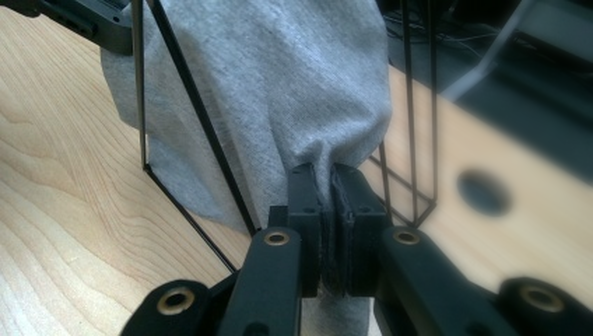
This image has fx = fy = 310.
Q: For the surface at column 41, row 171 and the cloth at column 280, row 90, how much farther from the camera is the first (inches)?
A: 5 inches
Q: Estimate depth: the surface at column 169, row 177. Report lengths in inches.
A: 10 inches
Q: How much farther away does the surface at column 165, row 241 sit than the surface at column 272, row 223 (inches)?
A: 5 inches
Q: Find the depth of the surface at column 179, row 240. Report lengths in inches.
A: 9 inches
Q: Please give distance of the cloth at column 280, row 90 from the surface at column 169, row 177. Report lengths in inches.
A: 7 inches
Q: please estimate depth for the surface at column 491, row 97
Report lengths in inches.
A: 54 inches
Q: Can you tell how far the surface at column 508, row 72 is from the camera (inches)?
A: 59 inches
